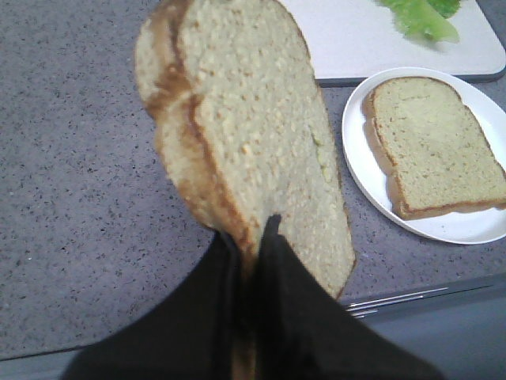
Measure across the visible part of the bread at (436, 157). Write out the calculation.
True size ≈ 13.5 cm
Endpoints: (408, 77), (455, 211)
Size in the image = √((455 − 408)² + (211 − 77)²) = 142 px
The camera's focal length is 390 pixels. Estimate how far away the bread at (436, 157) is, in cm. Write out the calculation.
Distance from the camera = focal length × true size / size in the image = 390 × 13.5 / 142 = 37.1 cm
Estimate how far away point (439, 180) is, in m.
0.33
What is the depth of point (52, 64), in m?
0.35
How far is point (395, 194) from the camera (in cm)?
32.6
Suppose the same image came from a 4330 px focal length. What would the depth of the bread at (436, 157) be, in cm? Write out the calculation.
Distance from the camera = focal length × true size / size in the image = 4330 × 13.5 / 142 = 411.7 cm
